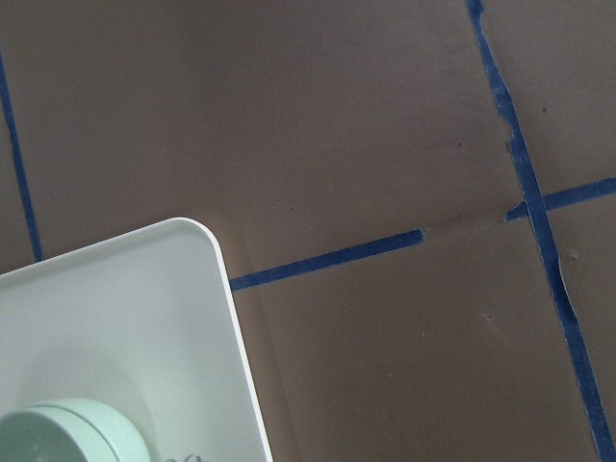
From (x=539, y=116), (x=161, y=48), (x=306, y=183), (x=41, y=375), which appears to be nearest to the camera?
(x=539, y=116)

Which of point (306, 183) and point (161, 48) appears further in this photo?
point (161, 48)

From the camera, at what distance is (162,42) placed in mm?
363

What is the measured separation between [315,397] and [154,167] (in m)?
0.220

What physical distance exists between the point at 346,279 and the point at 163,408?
184 millimetres

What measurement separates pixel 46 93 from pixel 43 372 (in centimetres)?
24.7

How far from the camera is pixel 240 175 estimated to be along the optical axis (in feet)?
1.126

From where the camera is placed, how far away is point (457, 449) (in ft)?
0.976

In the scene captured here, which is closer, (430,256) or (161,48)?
(430,256)

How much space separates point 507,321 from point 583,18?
19.9 centimetres

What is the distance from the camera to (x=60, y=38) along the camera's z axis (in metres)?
0.392

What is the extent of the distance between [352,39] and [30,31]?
30.0 cm

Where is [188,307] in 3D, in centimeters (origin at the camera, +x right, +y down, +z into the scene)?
(-9.6, 6.2, 35.2)

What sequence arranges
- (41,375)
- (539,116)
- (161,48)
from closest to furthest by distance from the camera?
1. (539,116)
2. (161,48)
3. (41,375)

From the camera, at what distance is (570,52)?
0.281 meters

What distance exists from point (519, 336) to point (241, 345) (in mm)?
195

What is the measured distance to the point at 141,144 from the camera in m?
0.368

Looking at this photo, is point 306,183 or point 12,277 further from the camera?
point 12,277

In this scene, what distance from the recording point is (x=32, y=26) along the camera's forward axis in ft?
1.317

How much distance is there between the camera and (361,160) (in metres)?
0.317

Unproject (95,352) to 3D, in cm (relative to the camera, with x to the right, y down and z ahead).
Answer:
(-18.0, 10.4, 37.6)

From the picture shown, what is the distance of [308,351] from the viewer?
0.327m

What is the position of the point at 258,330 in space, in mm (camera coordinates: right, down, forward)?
(-38, 77, 337)
